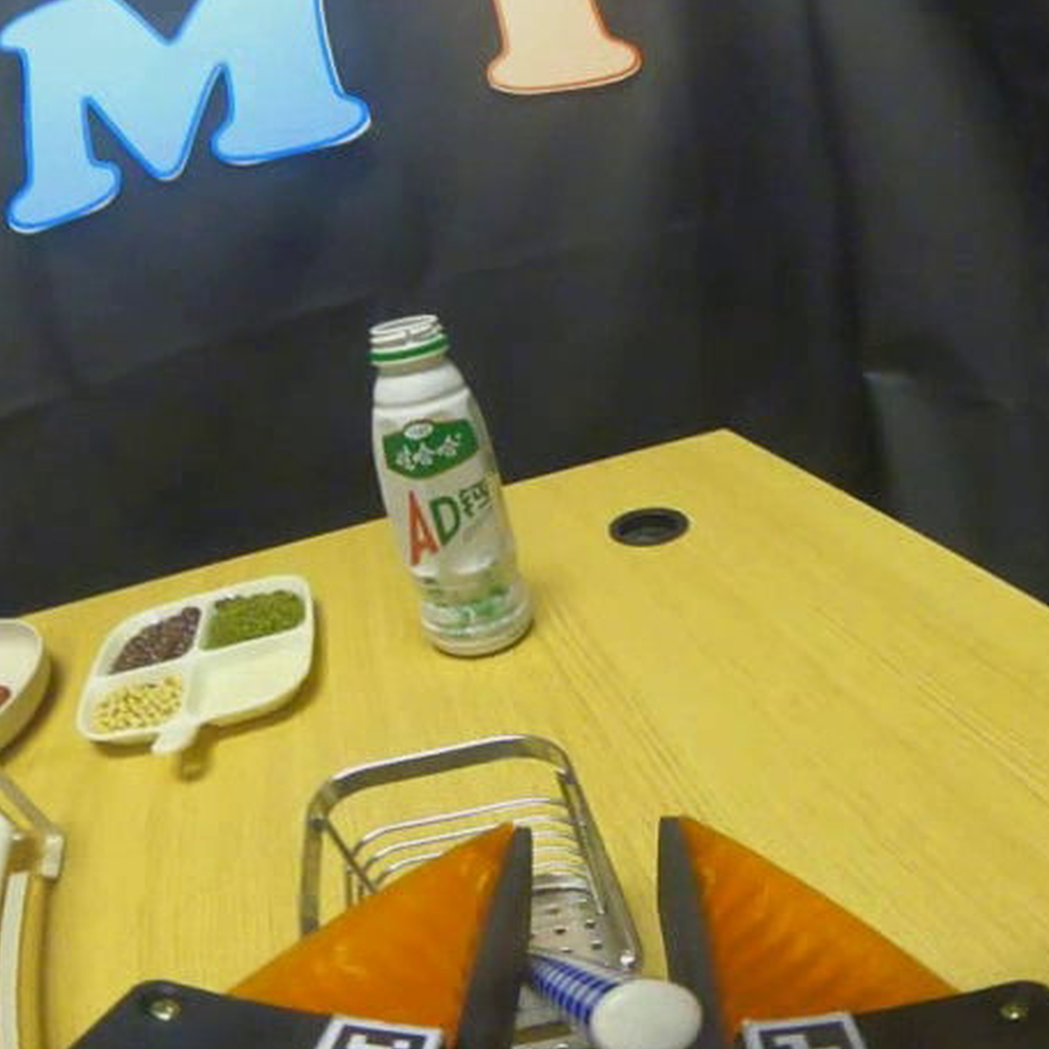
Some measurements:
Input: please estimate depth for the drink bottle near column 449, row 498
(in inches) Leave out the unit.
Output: 13.8
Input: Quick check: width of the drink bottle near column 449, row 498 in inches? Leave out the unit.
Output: 2.3
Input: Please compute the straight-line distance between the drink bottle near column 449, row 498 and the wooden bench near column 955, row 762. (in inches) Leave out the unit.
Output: 10.2
